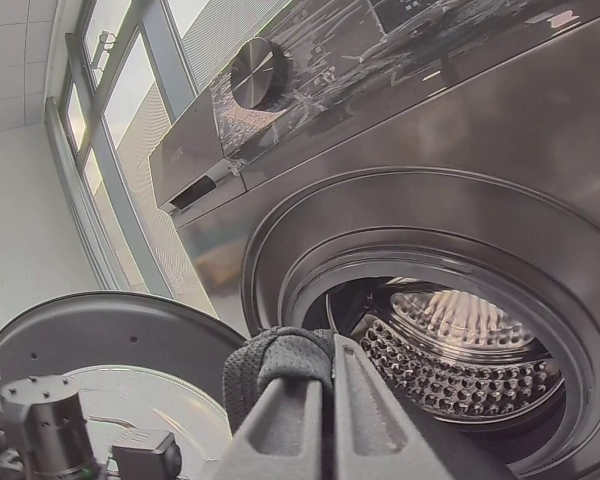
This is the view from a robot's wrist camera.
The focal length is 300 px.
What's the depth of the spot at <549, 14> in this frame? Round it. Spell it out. ten centimetres
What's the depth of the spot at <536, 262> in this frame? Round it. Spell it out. seventeen centimetres
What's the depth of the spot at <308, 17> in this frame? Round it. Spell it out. nineteen centimetres
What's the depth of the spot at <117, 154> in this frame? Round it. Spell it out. two hundred thirty-six centimetres
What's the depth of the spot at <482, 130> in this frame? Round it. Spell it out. fifteen centimetres
